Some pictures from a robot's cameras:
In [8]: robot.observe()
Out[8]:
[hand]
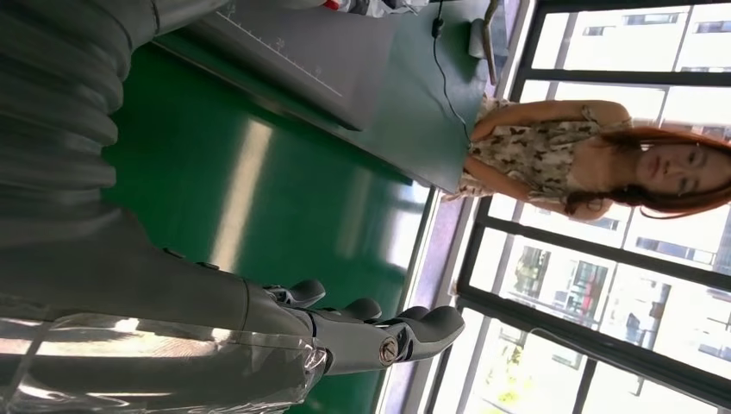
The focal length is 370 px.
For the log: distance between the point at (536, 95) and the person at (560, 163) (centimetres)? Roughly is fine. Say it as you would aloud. two hundred twelve centimetres
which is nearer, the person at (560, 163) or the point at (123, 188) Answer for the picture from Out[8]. the point at (123, 188)
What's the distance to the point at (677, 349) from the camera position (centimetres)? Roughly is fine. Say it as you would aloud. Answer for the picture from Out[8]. two hundred nineteen centimetres
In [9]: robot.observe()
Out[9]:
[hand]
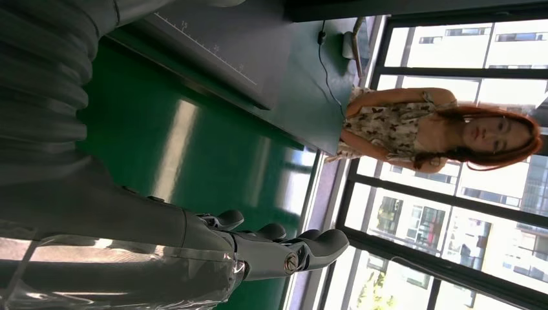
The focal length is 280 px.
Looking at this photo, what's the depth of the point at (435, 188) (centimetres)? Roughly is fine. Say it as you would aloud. two hundred fifty-seven centimetres
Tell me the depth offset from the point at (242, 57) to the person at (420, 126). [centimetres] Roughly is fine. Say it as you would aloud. seventy-five centimetres
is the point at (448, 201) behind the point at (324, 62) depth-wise yes
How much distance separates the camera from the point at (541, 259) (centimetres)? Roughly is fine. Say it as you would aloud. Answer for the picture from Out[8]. two hundred seventy centimetres
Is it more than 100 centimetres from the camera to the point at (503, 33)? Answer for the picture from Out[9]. yes
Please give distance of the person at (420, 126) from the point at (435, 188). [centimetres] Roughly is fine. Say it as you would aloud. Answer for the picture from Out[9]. one hundred seventy-nine centimetres
